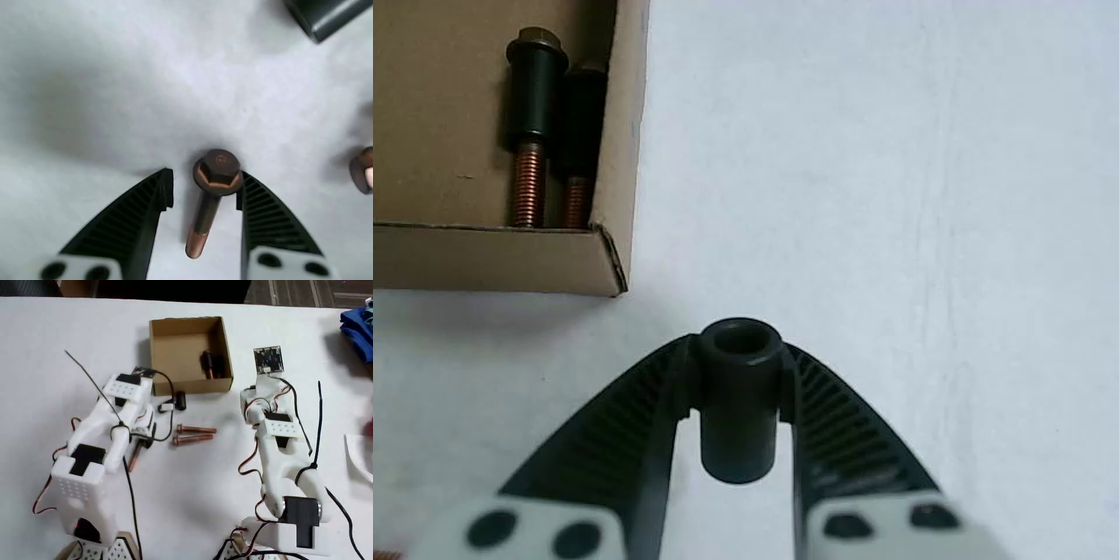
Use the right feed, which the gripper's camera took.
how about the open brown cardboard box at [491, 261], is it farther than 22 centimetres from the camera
Nope.
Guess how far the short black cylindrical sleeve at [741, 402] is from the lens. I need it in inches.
Roughly 4.6 inches.
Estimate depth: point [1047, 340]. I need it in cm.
Roughly 19.0 centimetres.
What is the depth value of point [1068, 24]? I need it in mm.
Roughly 236 millimetres.
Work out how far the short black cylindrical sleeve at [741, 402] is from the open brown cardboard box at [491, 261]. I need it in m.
Roughly 0.087 metres.
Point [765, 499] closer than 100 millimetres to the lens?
Nope.
